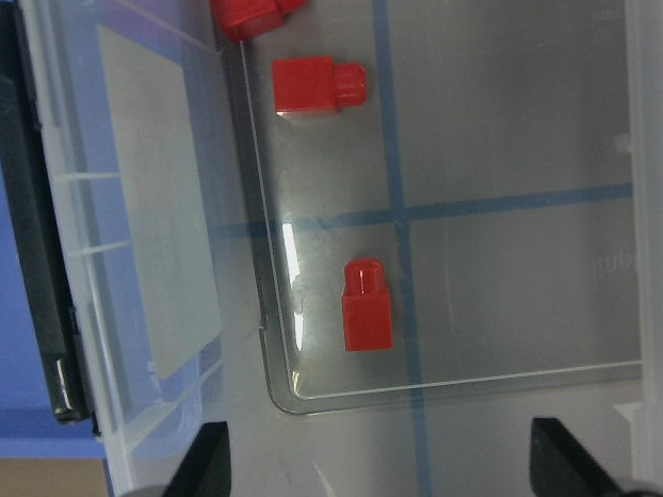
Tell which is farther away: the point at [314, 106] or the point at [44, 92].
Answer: The point at [314, 106]
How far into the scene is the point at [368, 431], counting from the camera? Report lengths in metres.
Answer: 0.365 m
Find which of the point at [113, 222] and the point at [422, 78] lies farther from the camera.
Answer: The point at [422, 78]
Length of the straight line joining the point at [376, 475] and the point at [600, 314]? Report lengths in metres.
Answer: 0.200 m
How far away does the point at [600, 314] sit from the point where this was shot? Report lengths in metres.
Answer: 0.345 m
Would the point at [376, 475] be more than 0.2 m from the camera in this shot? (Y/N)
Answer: Y
